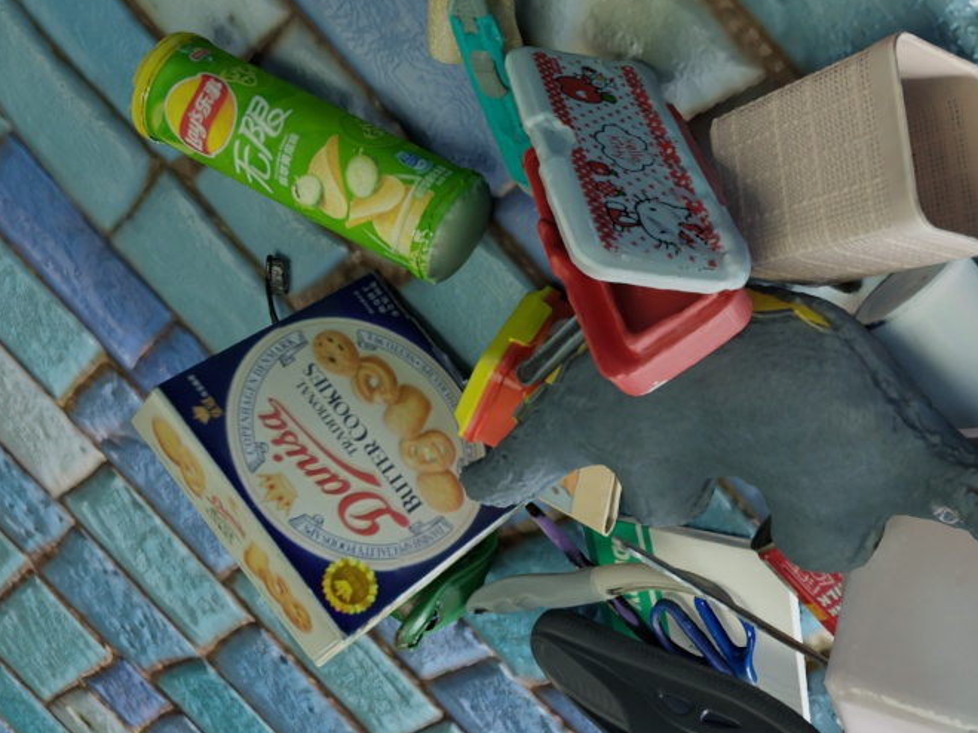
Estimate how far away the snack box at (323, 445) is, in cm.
82.5
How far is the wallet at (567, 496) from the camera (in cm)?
88.0
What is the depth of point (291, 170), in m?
0.773
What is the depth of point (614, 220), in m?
0.593
